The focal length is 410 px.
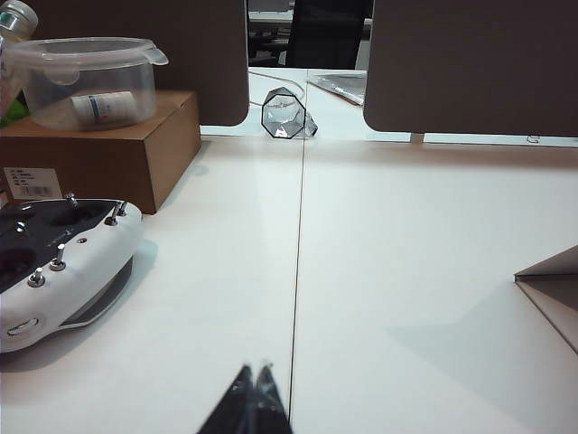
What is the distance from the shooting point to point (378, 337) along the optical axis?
318 mm

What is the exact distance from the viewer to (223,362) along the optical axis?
293mm

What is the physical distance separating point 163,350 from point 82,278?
0.079 m

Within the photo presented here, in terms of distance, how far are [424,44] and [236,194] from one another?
379mm

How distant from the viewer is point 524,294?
1.215 feet

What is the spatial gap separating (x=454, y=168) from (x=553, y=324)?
331 mm

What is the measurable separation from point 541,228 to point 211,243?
37.3 centimetres

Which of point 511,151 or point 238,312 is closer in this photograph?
point 238,312

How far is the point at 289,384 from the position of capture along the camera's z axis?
279mm

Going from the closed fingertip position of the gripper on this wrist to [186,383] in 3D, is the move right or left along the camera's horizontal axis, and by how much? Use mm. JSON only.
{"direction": "left", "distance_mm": 65}

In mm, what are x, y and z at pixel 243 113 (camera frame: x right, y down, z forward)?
(-91, -179, 703)

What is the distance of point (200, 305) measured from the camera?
1.130ft

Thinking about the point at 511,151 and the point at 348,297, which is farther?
the point at 511,151

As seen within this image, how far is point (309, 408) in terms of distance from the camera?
264mm

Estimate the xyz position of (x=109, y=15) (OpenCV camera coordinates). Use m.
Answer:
(-0.274, -0.296, 0.603)

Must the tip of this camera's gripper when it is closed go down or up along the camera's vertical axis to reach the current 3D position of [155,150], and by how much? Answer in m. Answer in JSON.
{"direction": "up", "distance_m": 0.115}

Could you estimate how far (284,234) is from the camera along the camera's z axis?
446 mm

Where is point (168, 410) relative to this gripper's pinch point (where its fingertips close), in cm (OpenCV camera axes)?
(-7.2, 8.3, 16.5)

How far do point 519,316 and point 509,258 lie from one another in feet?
0.302

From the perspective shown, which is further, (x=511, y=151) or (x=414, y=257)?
(x=511, y=151)

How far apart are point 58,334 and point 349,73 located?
1.079 meters

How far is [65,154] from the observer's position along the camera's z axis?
445 mm

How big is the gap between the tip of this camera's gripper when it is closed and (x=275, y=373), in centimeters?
20.4

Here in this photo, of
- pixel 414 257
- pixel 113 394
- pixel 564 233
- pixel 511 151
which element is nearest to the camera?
pixel 113 394

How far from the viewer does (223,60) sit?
65.3 centimetres

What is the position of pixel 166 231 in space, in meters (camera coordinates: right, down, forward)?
(-0.140, 0.015, 0.443)

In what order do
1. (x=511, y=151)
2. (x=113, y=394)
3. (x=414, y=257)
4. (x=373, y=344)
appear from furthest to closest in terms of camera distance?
(x=511, y=151) → (x=414, y=257) → (x=373, y=344) → (x=113, y=394)
